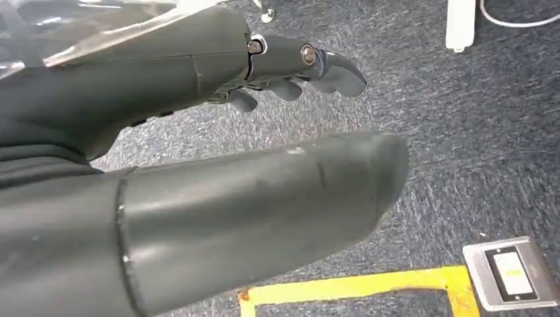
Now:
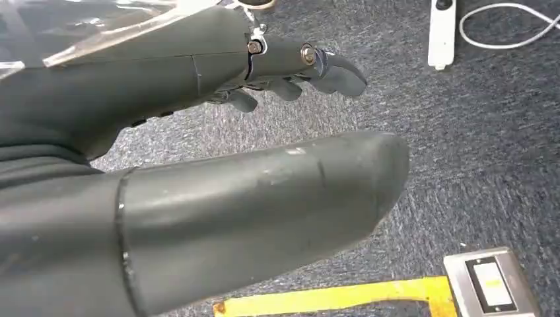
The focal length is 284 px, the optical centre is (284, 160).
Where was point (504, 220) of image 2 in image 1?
[526, 210]
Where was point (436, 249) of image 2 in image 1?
[455, 239]
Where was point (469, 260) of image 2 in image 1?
[488, 250]
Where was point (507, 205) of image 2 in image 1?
[529, 194]
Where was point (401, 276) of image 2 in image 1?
[420, 265]
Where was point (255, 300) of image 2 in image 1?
[277, 289]
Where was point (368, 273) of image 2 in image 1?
[387, 262]
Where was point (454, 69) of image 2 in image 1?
[474, 51]
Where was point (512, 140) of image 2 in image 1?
[536, 126]
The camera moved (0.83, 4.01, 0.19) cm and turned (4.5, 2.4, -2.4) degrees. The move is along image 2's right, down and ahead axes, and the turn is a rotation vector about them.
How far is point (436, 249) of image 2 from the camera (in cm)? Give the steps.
Same point in image 1: (455, 239)
Lens distortion: small
With the camera's turn undone = (455, 239) rotated by (-4.5, -2.4, 2.4) degrees = (439, 268)
Parallax in y = 268 - 249 = 19 px
Pixels from centre = 268 - 160 = 108 px
Depth = (focal length * move down - pixels from centre * move ahead) / parallax = (284 * 4.01 - 108 * 0.19) / 19 = (1138.84 - 20.52) / 19 = 1118.32 / 19 = 58.9 cm
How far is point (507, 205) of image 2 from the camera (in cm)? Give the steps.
Same point in image 1: (529, 194)
Lens distortion: small
With the camera's turn undone = (529, 194) rotated by (-4.5, -2.4, 2.4) degrees = (510, 225)
Parallax in y = 225 - 205 = 20 px
Pixels from centre = 225 - 160 = 65 px
Depth = (focal length * move down - pixels from centre * move ahead) / parallax = (284 * 4.01 - 65 * 0.19) / 20 = (1138.84 - 12.35) / 20 = 1126.49 / 20 = 56.3 cm
